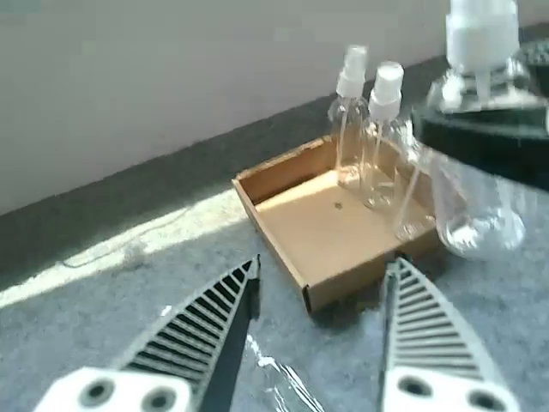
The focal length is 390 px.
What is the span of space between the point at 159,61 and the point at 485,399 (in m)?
0.450

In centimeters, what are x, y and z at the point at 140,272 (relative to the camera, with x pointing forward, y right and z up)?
(37.7, -13.0, -6.5)

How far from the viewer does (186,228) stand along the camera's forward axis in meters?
0.406

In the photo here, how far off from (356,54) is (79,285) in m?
0.334

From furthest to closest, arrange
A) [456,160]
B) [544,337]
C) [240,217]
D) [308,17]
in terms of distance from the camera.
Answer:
[308,17]
[240,217]
[544,337]
[456,160]

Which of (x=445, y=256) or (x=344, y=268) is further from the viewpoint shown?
(x=445, y=256)

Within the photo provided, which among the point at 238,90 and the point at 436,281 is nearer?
the point at 436,281

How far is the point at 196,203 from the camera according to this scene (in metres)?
0.429

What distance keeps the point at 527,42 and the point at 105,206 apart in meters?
0.581

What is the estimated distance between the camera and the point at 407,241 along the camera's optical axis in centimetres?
29.4

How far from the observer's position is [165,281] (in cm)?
36.3

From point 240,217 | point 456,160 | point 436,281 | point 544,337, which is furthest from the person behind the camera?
point 240,217

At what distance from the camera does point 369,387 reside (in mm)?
263

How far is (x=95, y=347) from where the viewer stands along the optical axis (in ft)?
1.086

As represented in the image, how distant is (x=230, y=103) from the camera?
49.8 centimetres

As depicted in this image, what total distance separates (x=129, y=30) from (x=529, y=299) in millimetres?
437

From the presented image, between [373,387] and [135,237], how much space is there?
0.276 meters

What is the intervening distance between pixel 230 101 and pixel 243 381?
1.113 feet

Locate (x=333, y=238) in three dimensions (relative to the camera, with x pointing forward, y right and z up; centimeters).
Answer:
(35.4, 5.4, -3.0)

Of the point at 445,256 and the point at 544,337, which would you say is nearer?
the point at 544,337

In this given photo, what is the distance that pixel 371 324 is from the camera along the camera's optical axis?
292mm

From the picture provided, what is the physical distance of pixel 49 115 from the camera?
43.5cm

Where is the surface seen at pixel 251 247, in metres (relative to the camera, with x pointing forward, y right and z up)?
(0.368, -0.021, -0.040)
